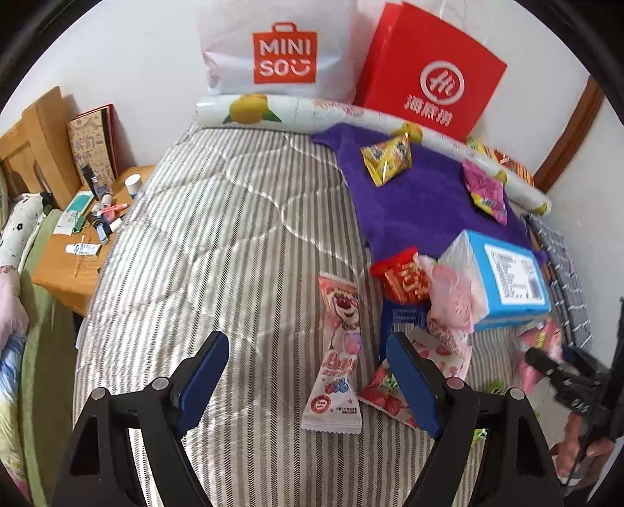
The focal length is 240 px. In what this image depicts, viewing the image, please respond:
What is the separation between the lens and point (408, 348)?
92 millimetres

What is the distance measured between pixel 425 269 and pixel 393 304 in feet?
0.123

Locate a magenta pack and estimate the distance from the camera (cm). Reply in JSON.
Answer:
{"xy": [486, 191], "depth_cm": 29.9}

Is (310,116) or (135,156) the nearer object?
(310,116)

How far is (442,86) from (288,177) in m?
0.317

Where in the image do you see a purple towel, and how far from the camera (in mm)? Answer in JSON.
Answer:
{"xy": [421, 194], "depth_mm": 301}

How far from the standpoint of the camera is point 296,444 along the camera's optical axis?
0.441 ft

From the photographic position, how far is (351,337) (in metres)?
0.157

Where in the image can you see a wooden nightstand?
(66,273)

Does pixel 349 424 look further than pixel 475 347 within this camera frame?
No

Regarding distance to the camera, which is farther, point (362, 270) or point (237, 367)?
point (362, 270)

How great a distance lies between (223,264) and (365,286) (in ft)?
0.415

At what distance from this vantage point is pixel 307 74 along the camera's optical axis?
0.254m

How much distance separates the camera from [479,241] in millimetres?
191

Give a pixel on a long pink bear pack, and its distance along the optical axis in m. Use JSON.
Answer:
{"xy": [337, 351], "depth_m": 0.151}

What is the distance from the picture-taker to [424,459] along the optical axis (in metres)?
0.135

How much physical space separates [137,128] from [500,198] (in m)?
0.783

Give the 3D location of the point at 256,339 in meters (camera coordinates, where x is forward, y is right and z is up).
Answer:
(0.170, -0.038, -0.051)

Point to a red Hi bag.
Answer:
(433,74)

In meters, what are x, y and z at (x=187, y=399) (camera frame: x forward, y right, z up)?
(0.065, -0.041, -0.043)

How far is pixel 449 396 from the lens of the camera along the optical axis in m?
0.064

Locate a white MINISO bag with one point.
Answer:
(281, 51)

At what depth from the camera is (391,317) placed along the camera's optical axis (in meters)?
0.176
